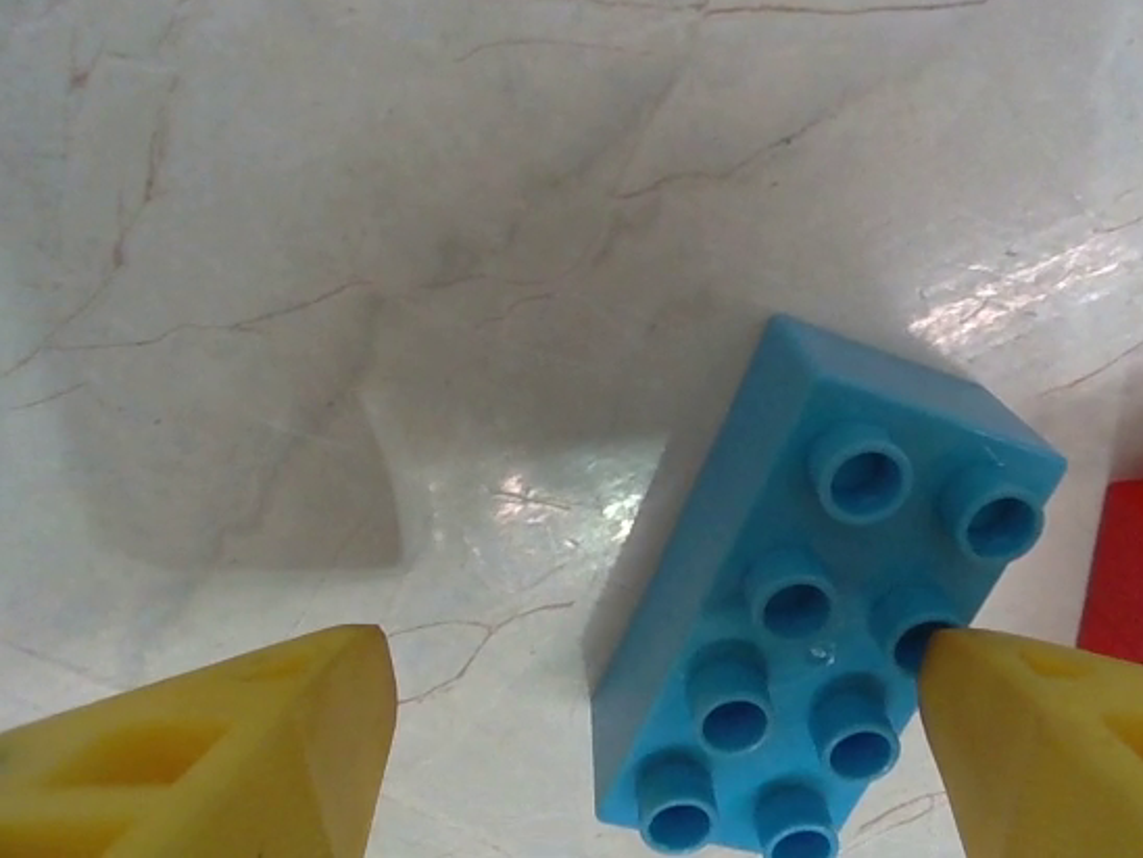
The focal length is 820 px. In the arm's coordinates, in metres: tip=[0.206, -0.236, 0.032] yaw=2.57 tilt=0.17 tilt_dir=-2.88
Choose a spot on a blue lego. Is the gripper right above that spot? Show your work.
Blue lego: at (814, 660)
Spot straight below the gripper: (661, 664)
Offset right in the picture ≈ 0.017 m
Offset up in the picture ≈ -0.001 m
Picture right, in the arm's axes = (cos(yaw), sin(yaw)) = (cos(2.57), sin(2.57)) = (-0.841, 0.541)
Picture up, in the arm's axes = (-sin(yaw), cos(yaw)) = (-0.541, -0.841)
Move = offset right × picture right + offset up × picture up = 0.017 × (-0.841, 0.541) + (-0.001) × (-0.541, -0.841) = (-0.014, 0.010) m
Target = tip + move = (0.206, -0.236) + (-0.014, 0.010) = (0.192, -0.226) m
Distance to move = √((-0.014)² + 0.010²) = 0.017 m
Lined up (within 0.02 m)? 0.017 < 0.02, so yes
